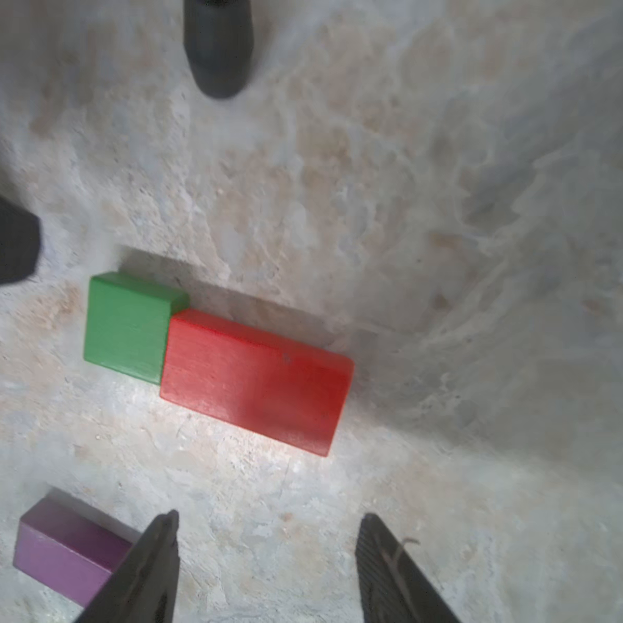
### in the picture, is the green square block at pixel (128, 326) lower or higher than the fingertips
Higher

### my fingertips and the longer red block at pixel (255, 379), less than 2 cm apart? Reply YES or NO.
NO

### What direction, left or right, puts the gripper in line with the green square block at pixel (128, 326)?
Left

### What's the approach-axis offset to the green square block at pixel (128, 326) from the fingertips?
Approximately 4.4 cm

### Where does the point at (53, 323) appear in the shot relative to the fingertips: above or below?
Above

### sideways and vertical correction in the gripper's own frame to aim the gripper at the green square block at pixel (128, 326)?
4.8 cm to the left and 3.4 cm up

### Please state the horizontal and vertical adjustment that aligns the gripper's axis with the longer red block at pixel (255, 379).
0.4 cm to the left and 2.2 cm up

